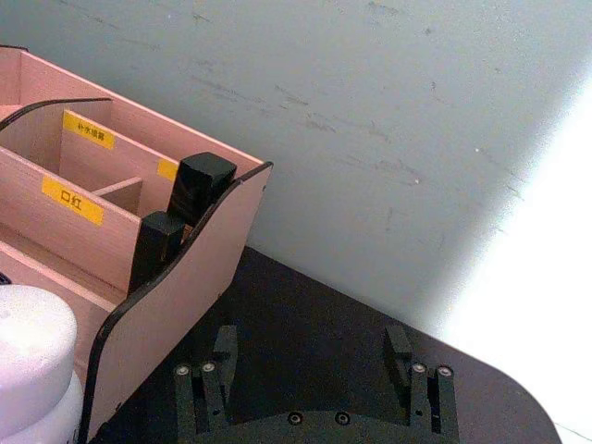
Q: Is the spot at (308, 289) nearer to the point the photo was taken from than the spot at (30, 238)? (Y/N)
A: N.
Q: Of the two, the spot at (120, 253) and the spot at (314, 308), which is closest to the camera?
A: The spot at (120, 253).
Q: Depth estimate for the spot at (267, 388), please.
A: 28.1 cm.
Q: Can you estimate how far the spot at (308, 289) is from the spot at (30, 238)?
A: 26.5 cm.
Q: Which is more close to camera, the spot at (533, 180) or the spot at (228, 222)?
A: The spot at (228, 222).
